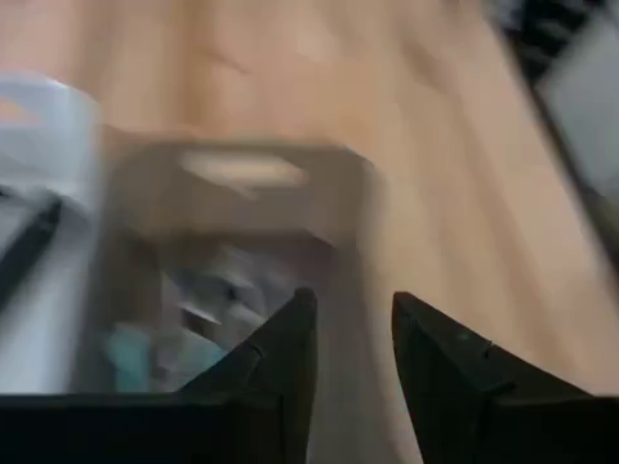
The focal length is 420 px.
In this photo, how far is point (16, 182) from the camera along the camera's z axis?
12.65 inches

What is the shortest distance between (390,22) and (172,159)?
41.4 cm

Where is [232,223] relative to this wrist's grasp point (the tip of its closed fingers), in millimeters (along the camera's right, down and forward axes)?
(-72, -27, 218)

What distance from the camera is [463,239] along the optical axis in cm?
39.7

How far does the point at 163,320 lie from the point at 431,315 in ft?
0.75

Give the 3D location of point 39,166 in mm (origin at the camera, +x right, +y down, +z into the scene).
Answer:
(-212, -51, 330)

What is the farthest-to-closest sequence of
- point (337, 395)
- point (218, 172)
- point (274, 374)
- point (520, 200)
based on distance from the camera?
point (520, 200) → point (218, 172) → point (337, 395) → point (274, 374)

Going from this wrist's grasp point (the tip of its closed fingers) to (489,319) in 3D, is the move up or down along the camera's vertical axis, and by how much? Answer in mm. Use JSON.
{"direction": "down", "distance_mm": 53}

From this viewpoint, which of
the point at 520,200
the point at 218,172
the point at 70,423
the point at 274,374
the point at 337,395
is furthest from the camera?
the point at 520,200

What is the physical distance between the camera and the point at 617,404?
35 mm

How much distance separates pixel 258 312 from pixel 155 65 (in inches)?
13.11

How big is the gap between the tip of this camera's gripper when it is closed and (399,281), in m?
0.26

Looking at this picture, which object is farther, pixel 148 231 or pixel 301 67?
pixel 301 67

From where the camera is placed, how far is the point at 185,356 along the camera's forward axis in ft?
0.87

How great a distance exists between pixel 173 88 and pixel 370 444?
1.299ft

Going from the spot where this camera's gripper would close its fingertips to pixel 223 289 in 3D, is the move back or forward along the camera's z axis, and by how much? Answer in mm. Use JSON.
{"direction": "forward", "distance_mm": 186}

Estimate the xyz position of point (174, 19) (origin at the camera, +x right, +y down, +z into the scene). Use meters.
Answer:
(-0.168, -0.265, 0.524)

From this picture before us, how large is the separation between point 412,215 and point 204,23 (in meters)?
0.36

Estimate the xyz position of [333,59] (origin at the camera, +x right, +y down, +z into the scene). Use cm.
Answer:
(3.1, -22.0, 53.5)

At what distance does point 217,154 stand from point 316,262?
13.3 centimetres

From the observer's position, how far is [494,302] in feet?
1.17

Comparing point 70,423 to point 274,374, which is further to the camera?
point 274,374

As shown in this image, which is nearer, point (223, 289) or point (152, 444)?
point (152, 444)

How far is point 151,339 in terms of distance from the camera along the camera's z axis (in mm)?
268

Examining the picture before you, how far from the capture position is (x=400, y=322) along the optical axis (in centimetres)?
9.5

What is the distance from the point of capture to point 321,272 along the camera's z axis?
31.4 centimetres

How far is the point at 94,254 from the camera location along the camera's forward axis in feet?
0.97
